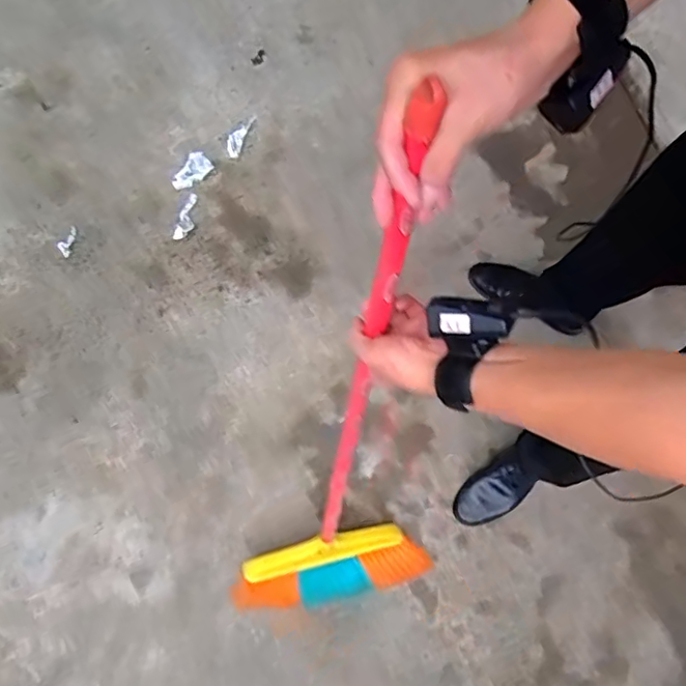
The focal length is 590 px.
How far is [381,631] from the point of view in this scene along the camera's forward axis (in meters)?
1.18

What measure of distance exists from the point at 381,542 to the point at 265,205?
2.727ft

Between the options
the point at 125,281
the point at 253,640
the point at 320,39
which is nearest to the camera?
the point at 253,640

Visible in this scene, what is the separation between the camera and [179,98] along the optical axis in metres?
1.59

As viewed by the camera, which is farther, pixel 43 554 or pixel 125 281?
pixel 125 281

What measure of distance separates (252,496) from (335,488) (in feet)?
1.31

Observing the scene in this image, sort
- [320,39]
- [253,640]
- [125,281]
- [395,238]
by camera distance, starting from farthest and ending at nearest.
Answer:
1. [320,39]
2. [125,281]
3. [253,640]
4. [395,238]

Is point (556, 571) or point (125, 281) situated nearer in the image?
point (556, 571)

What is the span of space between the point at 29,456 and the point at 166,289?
0.46 m

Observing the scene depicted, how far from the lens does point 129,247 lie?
4.671ft

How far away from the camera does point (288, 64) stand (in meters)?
1.64

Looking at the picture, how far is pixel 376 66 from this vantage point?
1647 millimetres

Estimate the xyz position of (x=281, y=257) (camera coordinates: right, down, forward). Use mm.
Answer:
(-148, -205, 1425)

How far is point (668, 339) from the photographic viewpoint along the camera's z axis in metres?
1.34

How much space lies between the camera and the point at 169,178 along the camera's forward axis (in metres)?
1.49

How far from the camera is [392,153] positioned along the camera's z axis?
40.3 cm

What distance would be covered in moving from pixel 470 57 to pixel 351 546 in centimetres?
96.9

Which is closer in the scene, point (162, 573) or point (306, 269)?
point (162, 573)

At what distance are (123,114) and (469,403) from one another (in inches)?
55.40

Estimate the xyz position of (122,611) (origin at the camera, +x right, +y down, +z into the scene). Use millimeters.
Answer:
(-436, 533, 1178)

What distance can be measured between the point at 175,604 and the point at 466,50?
1.15 meters

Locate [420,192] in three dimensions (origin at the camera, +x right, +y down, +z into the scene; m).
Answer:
(0.054, -0.105, 0.415)

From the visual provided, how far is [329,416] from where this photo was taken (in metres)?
1.28
